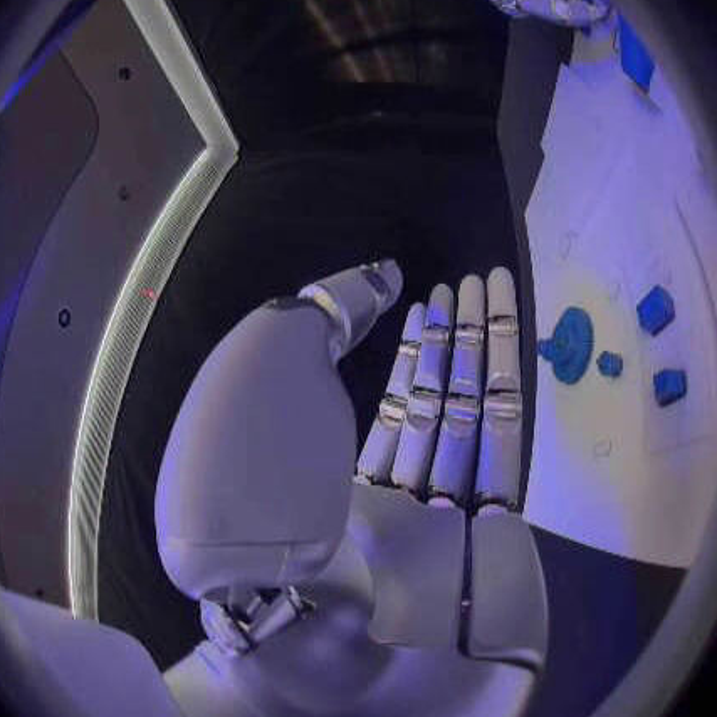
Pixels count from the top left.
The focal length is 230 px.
distance from camera to the spot at pixel 151,225	1145 millimetres
the spot at pixel 182,225 camera range	1251 millimetres
distance camera to the spot at pixel 141,279	1079 millimetres
depth of the spot at pixel 157,220	1173 millimetres
